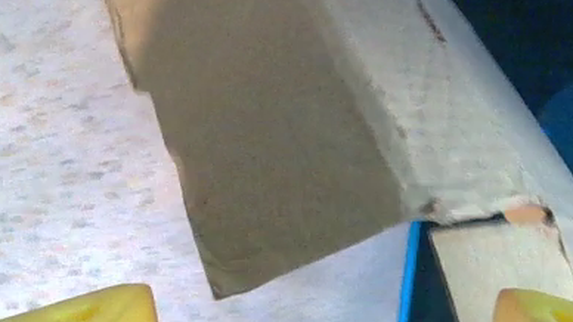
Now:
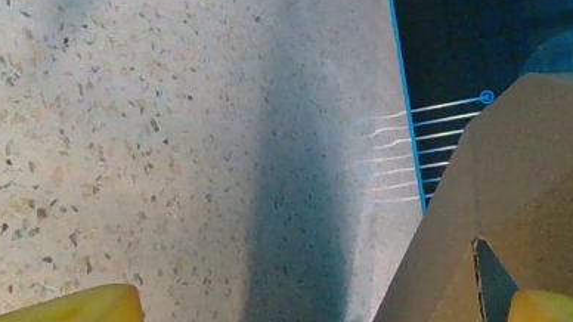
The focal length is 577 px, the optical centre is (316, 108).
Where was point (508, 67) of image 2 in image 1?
[538, 96]
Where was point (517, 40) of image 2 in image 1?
[553, 74]
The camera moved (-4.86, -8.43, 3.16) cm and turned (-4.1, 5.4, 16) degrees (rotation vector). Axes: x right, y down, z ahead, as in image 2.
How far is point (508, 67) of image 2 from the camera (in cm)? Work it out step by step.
Same point in image 1: (538, 96)
Lens distortion: small
Corrected for the turn = (538, 96) rotated by (4.1, -5.4, -16) degrees = (462, 4)
Disparity in y = 4 - 67 = -63 px
Pixels from centre = 4 - 108 = -104 px
Depth = (focal length * move down - pixels from centre * move ahead) / disparity = (577 * (-8.43) - (-104) * 3.16) / (-63) = (-4864.11 - (-328.64)) / (-63) = -4535.47 / (-63) = 72.0 cm
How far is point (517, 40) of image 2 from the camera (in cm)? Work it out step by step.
Same point in image 1: (553, 74)
Lens distortion: small
Corrected for the turn = (553, 74) rotated by (4.1, -5.4, -16) degrees = (471, -21)
Disparity in y = -21 - 40 = -61 px
Pixels from centre = -21 - 108 = -129 px
Depth = (focal length * move down - pixels from centre * move ahead) / disparity = (577 * (-8.43) - (-129) * 3.16) / (-61) = (-4864.11 - (-407.64)) / (-61) = -4456.47 / (-61) = 73.1 cm
